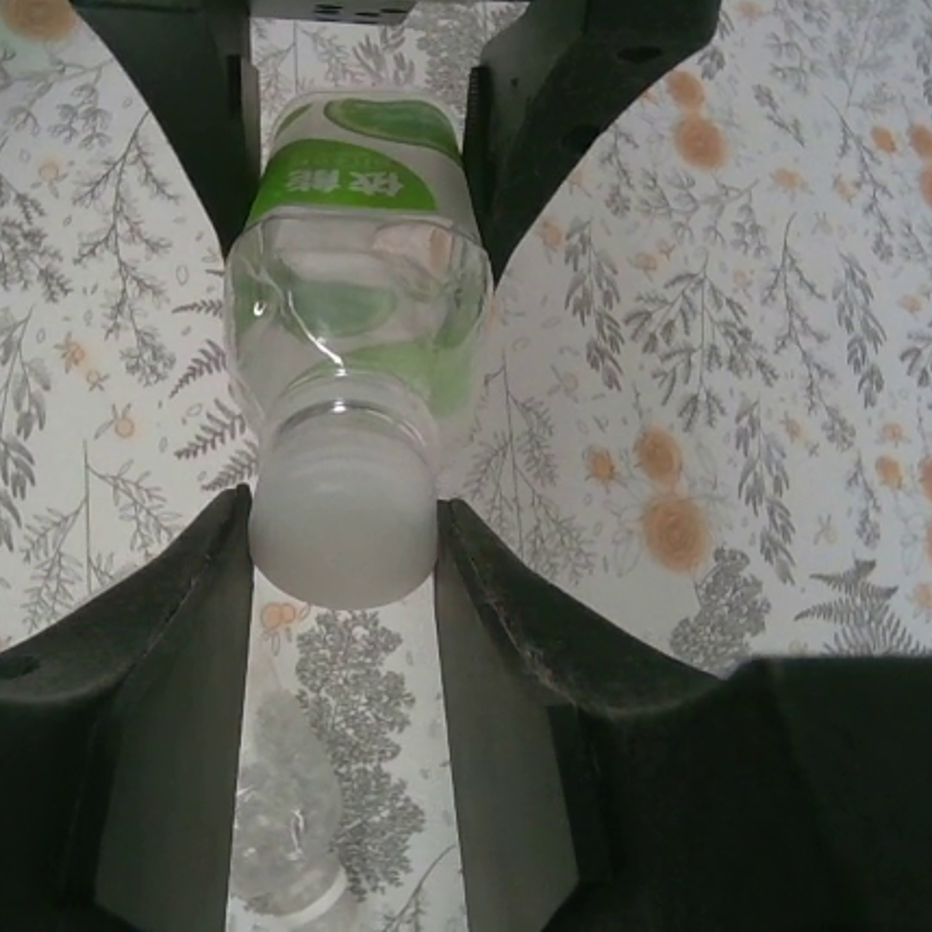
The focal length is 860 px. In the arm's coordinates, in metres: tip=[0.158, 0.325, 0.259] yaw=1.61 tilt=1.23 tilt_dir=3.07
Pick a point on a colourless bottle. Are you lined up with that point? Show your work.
Colourless bottle: at (290, 846)
Where the gripper would land if it went straight down: (346, 516)
Error right in the picture ≈ 0.049 m, after correcting for the viewing angle (in raw pixels, the point is left of the landing spot)
Error up in the picture ≈ -0.085 m
Picture right, in the arm's axes = (cos(yaw), sin(yaw)) = (cos(1.61), sin(1.61)) = (-0.039, 0.999)
Picture up, in the arm's axes = (-sin(yaw), cos(yaw)) = (-0.999, -0.039)
Move = error right × picture right + error up × picture up = 0.049 × (-0.039, 0.999) + (-0.085) × (-0.999, -0.039) = (0.083, 0.052) m
Target = tip + move = (0.158, 0.325) + (0.083, 0.052) = (0.241, 0.377) m
Length of the move = √(0.083² + 0.052²) = 0.098 m
Lined up (within 0.02 m)? 0.098 ≥ 0.02, so no
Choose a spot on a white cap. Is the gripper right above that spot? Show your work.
White cap: at (339, 515)
Where the gripper would land if it went straight down: (346, 516)
Error right in the picture ≈ -0.004 m
Error up in the picture ≈ -0.003 m
Picture right, in the arm's axes = (cos(yaw), sin(yaw)) = (cos(1.61), sin(1.61)) = (-0.039, 0.999)
Picture up, in the arm's axes = (-sin(yaw), cos(yaw)) = (-0.999, -0.039)
Move = error right × picture right + error up × picture up = -0.004 × (-0.039, 0.999) + (-0.003) × (-0.999, -0.039) = (0.003, -0.004) m
Target = tip + move = (0.158, 0.325) + (0.003, -0.004) = (0.161, 0.321) m
Length of the move = √(0.003² + (-0.004)²) = 0.005 m
Lined up (within 0.02 m)? 0.005 < 0.02, so yes
